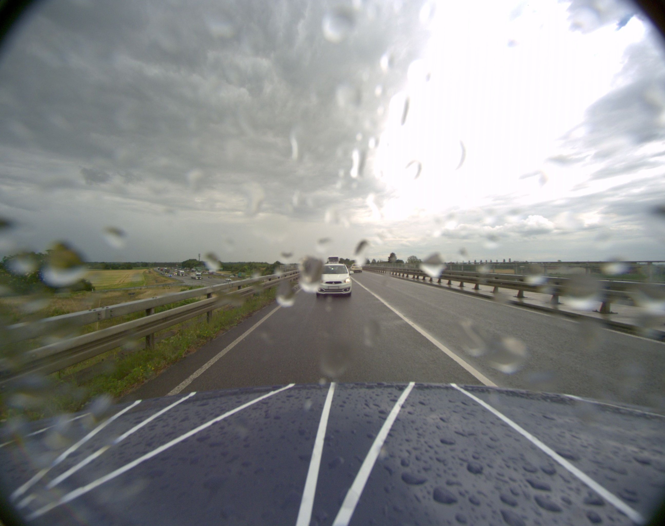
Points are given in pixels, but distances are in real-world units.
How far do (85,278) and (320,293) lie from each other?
108 meters

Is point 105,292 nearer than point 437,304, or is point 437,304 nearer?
point 437,304

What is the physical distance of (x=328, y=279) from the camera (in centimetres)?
1048

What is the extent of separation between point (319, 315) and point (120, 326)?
188 inches

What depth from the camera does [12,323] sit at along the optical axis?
143 ft

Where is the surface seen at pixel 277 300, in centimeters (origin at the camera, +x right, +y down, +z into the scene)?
(-250, 155, 1047)

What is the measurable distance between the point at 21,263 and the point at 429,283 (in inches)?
4305

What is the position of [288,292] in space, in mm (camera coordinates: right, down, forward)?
(-2565, 1533, 13194)

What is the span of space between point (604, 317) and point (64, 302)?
274 feet

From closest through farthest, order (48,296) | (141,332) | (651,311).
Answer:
(141,332) → (651,311) → (48,296)

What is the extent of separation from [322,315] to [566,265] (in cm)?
1101

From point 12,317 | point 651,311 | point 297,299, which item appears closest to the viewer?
point 651,311

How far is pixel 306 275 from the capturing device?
27102 mm

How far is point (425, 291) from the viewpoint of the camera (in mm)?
12483

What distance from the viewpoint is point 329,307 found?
8589 mm

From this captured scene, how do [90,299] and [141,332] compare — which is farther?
[90,299]

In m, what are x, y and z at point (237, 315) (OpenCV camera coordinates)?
(-2.85, 1.46, 6.90)

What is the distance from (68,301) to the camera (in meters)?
55.8

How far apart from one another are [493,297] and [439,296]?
2.06 m

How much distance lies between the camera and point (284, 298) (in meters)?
11.0

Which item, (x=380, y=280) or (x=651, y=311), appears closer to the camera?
(x=651, y=311)

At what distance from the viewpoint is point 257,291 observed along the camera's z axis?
922 centimetres

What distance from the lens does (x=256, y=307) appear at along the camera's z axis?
8.68m
